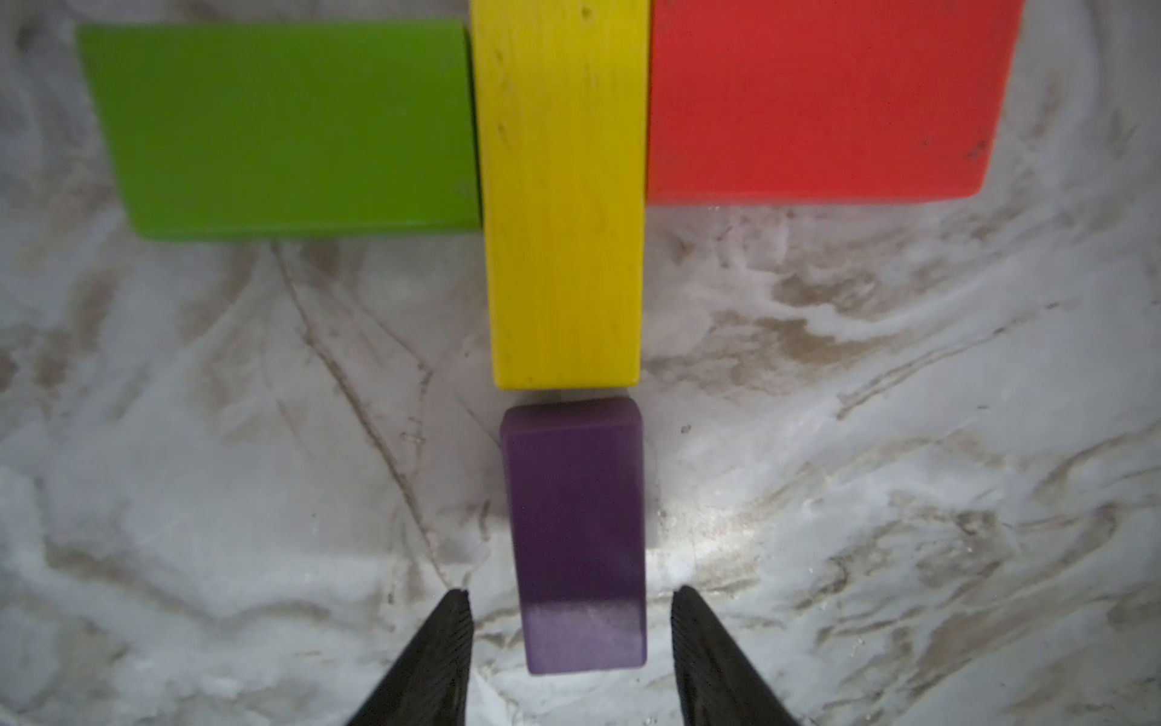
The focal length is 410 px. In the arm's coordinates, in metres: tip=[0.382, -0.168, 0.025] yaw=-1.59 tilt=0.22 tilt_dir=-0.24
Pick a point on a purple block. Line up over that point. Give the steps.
Purple block: pixel (575, 533)
Where the gripper would land: (573, 607)
Gap right in the picture ≈ 0.001 m
Gap up in the picture ≈ 0.020 m
Picture right, in the arm's axes = (cos(yaw), sin(yaw)) = (cos(-1.59), sin(-1.59)) = (-0.019, -1.000)
Picture up, in the arm's axes = (-sin(yaw), cos(yaw)) = (1.000, -0.019)
Move = gap right × picture right + gap up × picture up = 0.001 × (-0.019, -1.000) + 0.020 × (1.000, -0.019) = (0.020, -0.001) m
New position = tip + move = (0.382, -0.168) + (0.020, -0.001) = (0.402, -0.169) m
Distance to move = √(0.020² + (-0.001)²) = 0.02002 m
Already lined up (within 0.02 m)? 0.02002 ≥ 0.02, so no
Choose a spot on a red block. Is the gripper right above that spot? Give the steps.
Red block: pixel (816, 101)
Where the gripper would land: (573, 607)
Gap right in the picture ≈ 0.041 m
Gap up in the picture ≈ 0.097 m
Picture right, in the arm's axes = (cos(yaw), sin(yaw)) = (cos(-1.59), sin(-1.59)) = (-0.019, -1.000)
Picture up, in the arm's axes = (-sin(yaw), cos(yaw)) = (1.000, -0.019)
Move = gap right × picture right + gap up × picture up = 0.041 × (-0.019, -1.000) + 0.097 × (1.000, -0.019) = (0.096, -0.043) m
New position = tip + move = (0.382, -0.168) + (0.096, -0.043) = (0.478, -0.211) m
Distance to move = √(0.096² + (-0.043)²) = 0.105 m
Lined up (within 0.02 m)? 0.105 ≥ 0.02, so no
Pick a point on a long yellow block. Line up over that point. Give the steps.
Long yellow block: pixel (563, 189)
Where the gripper would land: (573, 607)
Gap right in the picture ≈ -0.002 m
Gap up in the picture ≈ 0.085 m
Picture right, in the arm's axes = (cos(yaw), sin(yaw)) = (cos(-1.59), sin(-1.59)) = (-0.019, -1.000)
Picture up, in the arm's axes = (-sin(yaw), cos(yaw)) = (1.000, -0.019)
Move = gap right × picture right + gap up × picture up = -0.002 × (-0.019, -1.000) + 0.085 × (1.000, -0.019) = (0.085, 0.000) m
New position = tip + move = (0.382, -0.168) + (0.085, 0.000) = (0.467, -0.168) m
Distance to move = √(0.085² + 0.000²) = 0.085 m
Already lined up (within 0.02 m)? 0.085 ≥ 0.02, so no
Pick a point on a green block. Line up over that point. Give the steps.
Green block: pixel (283, 129)
Where the gripper would land: (573, 607)
Gap right in the picture ≈ -0.047 m
Gap up in the picture ≈ 0.093 m
Picture right, in the arm's axes = (cos(yaw), sin(yaw)) = (cos(-1.59), sin(-1.59)) = (-0.019, -1.000)
Picture up, in the arm's axes = (-sin(yaw), cos(yaw)) = (1.000, -0.019)
Move = gap right × picture right + gap up × picture up = -0.047 × (-0.019, -1.000) + 0.093 × (1.000, -0.019) = (0.094, 0.045) m
New position = tip + move = (0.382, -0.168) + (0.094, 0.045) = (0.476, -0.123) m
Distance to move = √(0.094² + 0.045²) = 0.104 m
Already lined up (within 0.02 m)? 0.104 ≥ 0.02, so no
